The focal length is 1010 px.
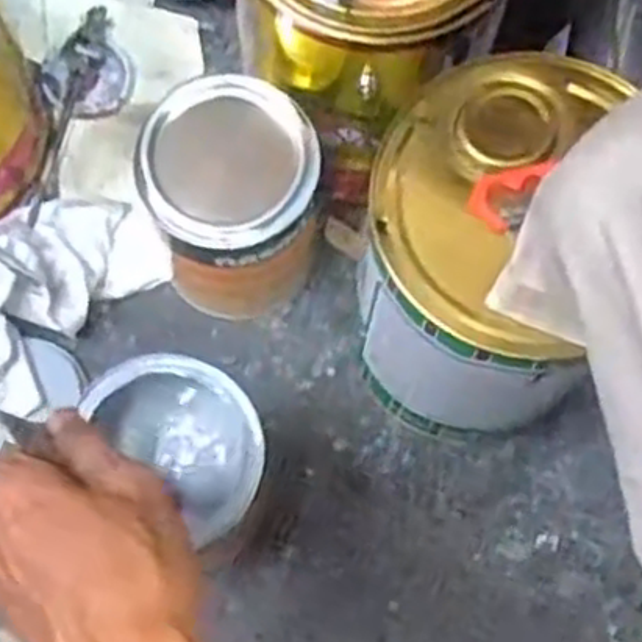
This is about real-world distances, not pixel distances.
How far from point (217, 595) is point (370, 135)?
306 millimetres

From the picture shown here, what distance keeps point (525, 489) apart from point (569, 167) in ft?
1.035

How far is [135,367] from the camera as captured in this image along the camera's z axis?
54.9 centimetres

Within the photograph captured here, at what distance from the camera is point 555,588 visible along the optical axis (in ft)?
2.106

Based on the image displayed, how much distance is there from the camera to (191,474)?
0.580 metres

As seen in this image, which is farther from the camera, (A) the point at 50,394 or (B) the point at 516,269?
(A) the point at 50,394

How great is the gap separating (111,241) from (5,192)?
0.088 meters

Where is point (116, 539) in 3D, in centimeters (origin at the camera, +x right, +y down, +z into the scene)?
(-7.2, 7.7, 34.5)

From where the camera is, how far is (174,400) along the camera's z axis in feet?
1.964

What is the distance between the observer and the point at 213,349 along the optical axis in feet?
2.257

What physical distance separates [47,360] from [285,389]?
0.161 metres

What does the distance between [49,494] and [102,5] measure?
19.81 inches

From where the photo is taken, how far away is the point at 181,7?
76.5cm

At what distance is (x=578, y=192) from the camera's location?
0.388 metres

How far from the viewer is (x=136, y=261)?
27.58 inches

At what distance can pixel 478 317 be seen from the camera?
0.501m

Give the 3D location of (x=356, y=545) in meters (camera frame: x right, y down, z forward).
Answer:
(0.023, 0.147, 0.647)

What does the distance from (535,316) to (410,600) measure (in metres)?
0.239

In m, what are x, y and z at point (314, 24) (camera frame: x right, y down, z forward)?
(-0.004, -0.155, 0.546)
